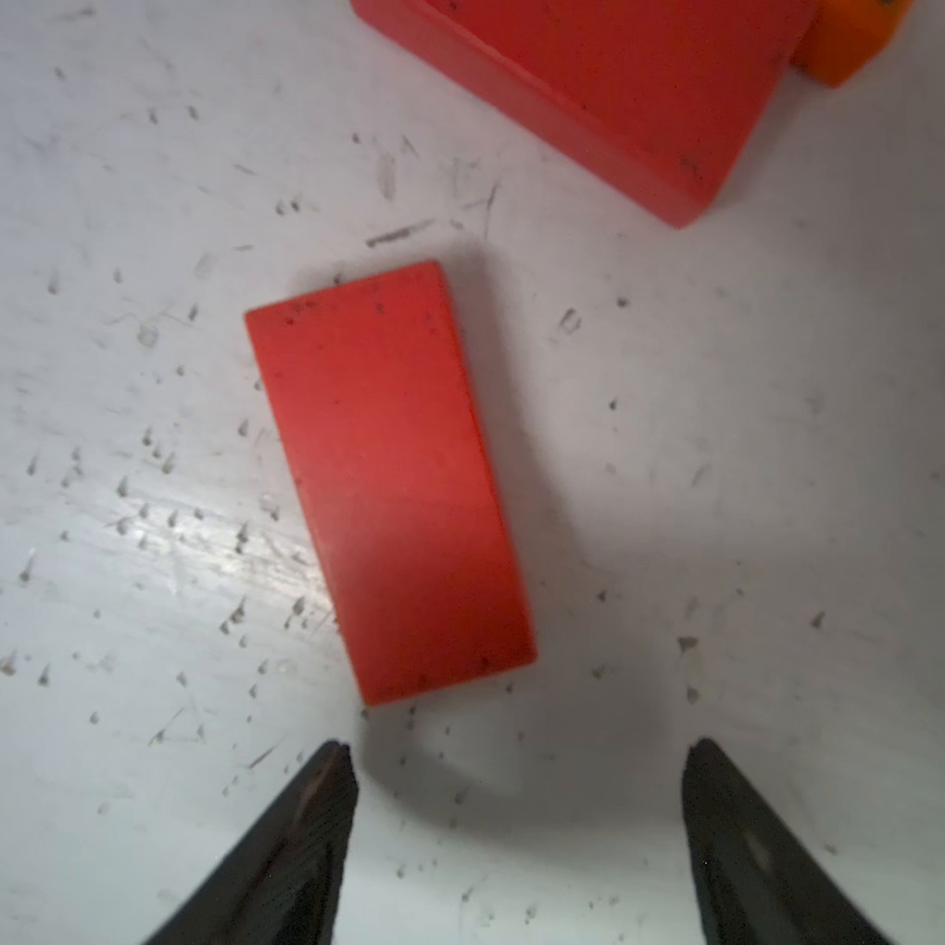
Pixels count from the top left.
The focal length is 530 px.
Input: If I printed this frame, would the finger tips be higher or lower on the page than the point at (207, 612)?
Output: lower
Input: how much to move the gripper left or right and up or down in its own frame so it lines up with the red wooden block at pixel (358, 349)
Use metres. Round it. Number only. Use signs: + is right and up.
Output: [-0.02, 0.07]
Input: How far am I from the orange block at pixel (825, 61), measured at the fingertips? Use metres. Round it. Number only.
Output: 0.12
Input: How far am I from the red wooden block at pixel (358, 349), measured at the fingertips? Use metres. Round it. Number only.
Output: 0.07
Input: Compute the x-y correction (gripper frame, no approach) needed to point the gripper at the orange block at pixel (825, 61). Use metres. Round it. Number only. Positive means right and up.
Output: [0.05, 0.10]
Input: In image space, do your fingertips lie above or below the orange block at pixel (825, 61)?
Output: below
